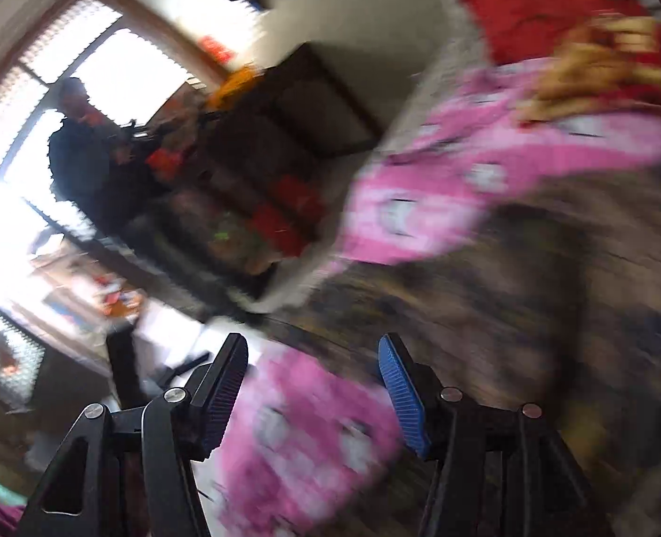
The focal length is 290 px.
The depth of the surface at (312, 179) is 213.8 cm.
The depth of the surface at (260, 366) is 37.0 cm.
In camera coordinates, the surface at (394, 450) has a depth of 19.2 cm.
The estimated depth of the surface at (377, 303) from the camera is 25.1 cm.
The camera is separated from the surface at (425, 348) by 19.7 cm.
